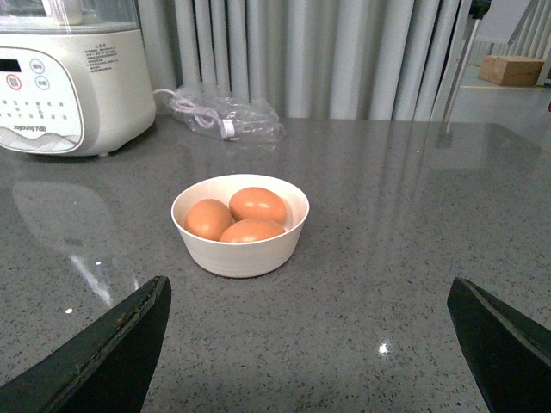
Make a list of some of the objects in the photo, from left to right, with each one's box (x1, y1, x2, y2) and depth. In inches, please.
clear plastic bag: [156, 83, 286, 143], 24.3 in
white bowl: [171, 174, 309, 278], 10.3 in
brown egg: [183, 199, 233, 241], 11.3 in
brown egg: [220, 218, 285, 243], 10.5 in
brown egg: [229, 187, 288, 225], 12.4 in

